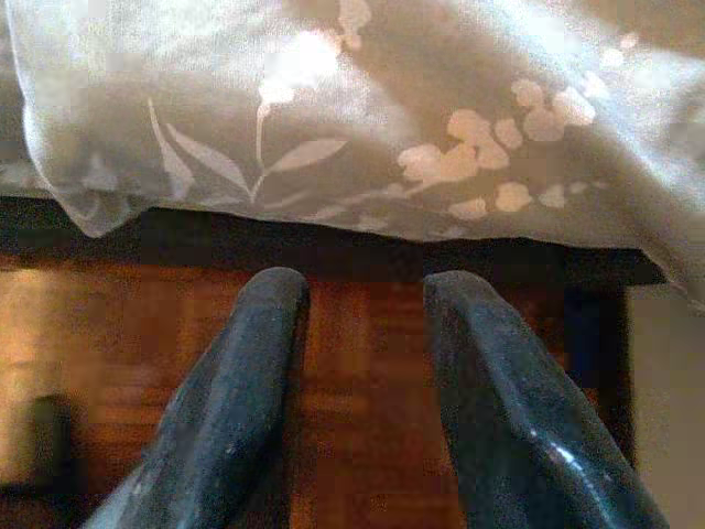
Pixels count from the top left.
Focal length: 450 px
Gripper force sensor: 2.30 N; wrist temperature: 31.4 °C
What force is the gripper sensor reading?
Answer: The gripper force sensor reads 2.30 N.
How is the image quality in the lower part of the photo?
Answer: Dim, grainy and blurry
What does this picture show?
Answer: Two dark gripper fingers point toward a pale fabric with a flower and leaf print, hanging over a dark edge above a reddish-brown wooden floor.
The flower-printed grey duvet seen at column 365, row 122 is how far from the camera (millimetres)?
Answer: Approx. 163 mm
From the viewpoint of this shot, is point column 257, row 98 under 250 mm away? Answer yes or no.
Answer: Yes
Point column 362, row 381 vs point column 455, row 78, which is nearer the lens?
Answer: Point column 455, row 78
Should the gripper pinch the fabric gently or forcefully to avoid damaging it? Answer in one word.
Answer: Gently
